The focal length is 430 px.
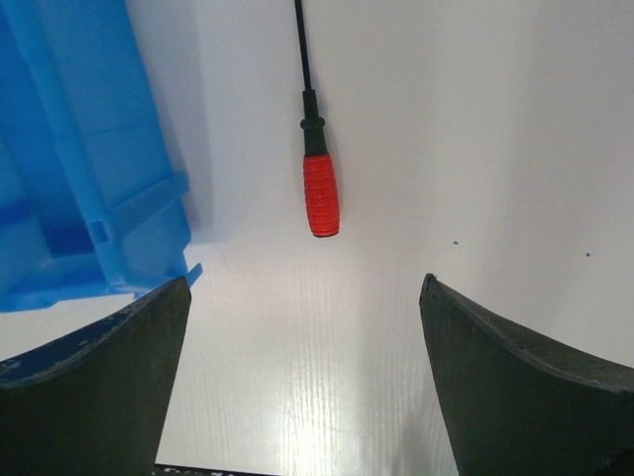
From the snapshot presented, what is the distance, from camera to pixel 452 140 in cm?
28.4

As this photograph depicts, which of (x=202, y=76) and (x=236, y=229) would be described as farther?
(x=236, y=229)

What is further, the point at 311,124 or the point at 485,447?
the point at 311,124

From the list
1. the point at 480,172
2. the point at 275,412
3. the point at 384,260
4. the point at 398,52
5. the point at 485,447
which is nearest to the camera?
the point at 485,447

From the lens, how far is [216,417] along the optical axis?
0.399 m

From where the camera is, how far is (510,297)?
32.1 cm

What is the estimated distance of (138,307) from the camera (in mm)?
111

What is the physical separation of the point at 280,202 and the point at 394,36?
133 mm

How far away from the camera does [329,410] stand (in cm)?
38.0

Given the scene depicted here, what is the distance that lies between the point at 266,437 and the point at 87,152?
0.309 metres

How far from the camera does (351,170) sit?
298 mm

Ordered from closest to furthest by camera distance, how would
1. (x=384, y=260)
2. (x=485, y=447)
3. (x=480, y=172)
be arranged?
(x=485, y=447) < (x=480, y=172) < (x=384, y=260)

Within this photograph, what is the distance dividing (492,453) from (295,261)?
0.245 meters

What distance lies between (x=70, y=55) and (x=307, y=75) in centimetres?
13.5

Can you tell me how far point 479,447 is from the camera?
0.098m

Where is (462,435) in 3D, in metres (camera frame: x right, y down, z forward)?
(0.037, 0.051, 0.109)

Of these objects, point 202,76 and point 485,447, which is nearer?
point 485,447

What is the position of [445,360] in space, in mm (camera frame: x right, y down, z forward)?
(36, 35, 122)

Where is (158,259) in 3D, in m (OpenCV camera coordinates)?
(-0.100, 0.013, 0.266)

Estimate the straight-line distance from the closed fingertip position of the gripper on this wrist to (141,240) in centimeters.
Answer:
13.7

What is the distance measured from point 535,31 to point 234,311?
0.288 m

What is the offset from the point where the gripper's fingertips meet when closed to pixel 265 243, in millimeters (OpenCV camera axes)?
(-35, -13, 176)

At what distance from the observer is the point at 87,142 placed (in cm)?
20.9

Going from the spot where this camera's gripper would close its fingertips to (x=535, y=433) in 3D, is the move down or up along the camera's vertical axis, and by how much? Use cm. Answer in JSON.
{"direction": "down", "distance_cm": 1.7}

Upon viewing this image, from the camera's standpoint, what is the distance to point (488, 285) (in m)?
0.319

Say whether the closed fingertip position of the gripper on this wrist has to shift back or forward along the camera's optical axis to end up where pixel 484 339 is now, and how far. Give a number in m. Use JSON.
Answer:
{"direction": "back", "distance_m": 0.054}

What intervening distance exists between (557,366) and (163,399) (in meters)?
0.101
